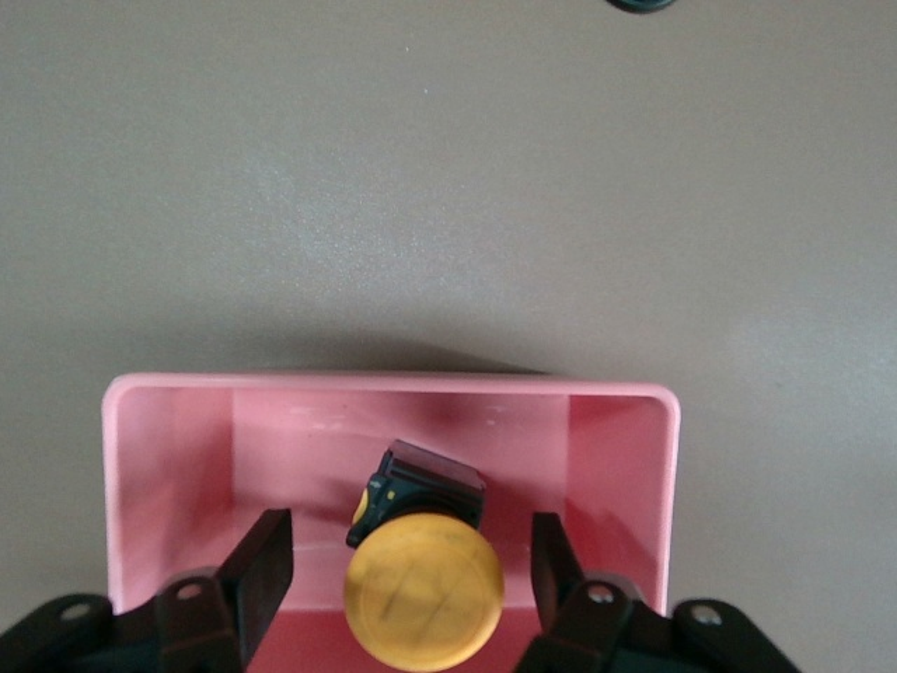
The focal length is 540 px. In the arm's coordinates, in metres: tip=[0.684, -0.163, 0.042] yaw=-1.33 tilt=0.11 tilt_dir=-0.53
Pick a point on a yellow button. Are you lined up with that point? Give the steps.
Yellow button: at (422, 590)
Spot straight below the gripper: (416, 536)
Gap right in the image: about 0.000 m
Gap up in the image: about 0.002 m
Image right, in the arm's axes = (cos(yaw), sin(yaw)) = (cos(-1.33), sin(-1.33)) = (0.238, -0.971)
Image up, in the arm's axes = (-sin(yaw), cos(yaw)) = (0.971, 0.238)
Move = gap right * image right + gap up * image up = 0.000 * (0.238, -0.971) + 0.002 * (0.971, 0.238) = (0.002, 0.000) m
Goal = tip + move = (0.684, -0.163) + (0.002, 0.000) = (0.686, -0.163) m
Distance to move = sqrt(0.002^2 + 0.000^2) = 0.002 m
Lined up (within 0.02 m)? 0.002 < 0.02, so yes
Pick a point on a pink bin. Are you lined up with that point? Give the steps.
Pink bin: at (393, 384)
Spot straight below the gripper: (416, 536)
Gap right in the image: about -0.006 m
Gap up in the image: about 0.049 m
Image right, in the arm's axes = (cos(yaw), sin(yaw)) = (cos(-1.33), sin(-1.33)) = (0.238, -0.971)
Image up, in the arm's axes = (-sin(yaw), cos(yaw)) = (0.971, 0.238)
Move = gap right * image right + gap up * image up = -0.006 * (0.238, -0.971) + 0.049 * (0.971, 0.238) = (0.046, 0.017) m
Goal = tip + move = (0.684, -0.163) + (0.046, 0.017) = (0.730, -0.146) m
Distance to move = sqrt(0.046^2 + 0.017^2) = 0.049 m
Lined up (within 0.02 m)? 0.049 >= 0.02, so no
